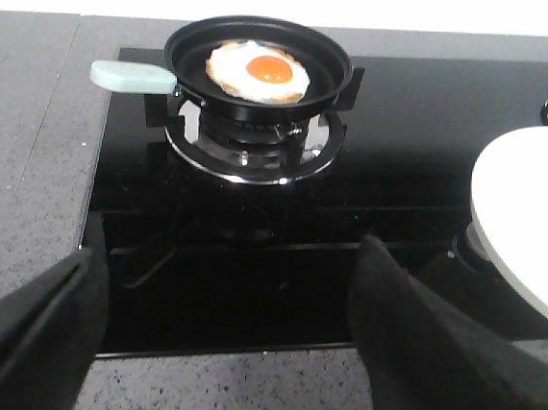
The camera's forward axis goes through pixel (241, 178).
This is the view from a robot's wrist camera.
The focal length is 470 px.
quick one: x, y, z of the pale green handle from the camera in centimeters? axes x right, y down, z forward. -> (-7.6, -7.0, 32.2)
